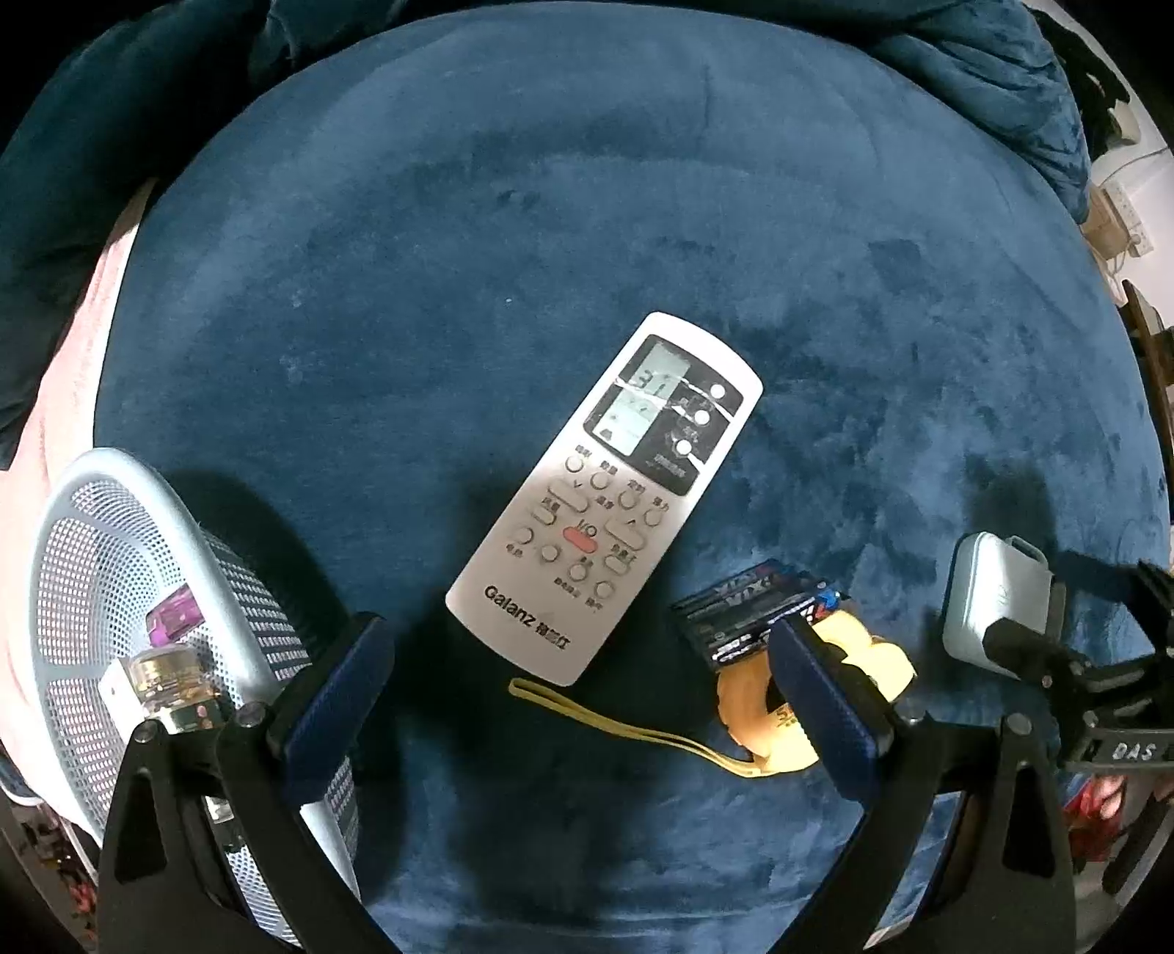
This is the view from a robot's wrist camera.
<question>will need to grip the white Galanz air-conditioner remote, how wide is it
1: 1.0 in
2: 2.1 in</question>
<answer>2</answer>
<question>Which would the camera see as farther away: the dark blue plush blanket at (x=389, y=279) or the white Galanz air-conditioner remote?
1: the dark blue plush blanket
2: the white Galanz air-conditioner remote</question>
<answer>1</answer>
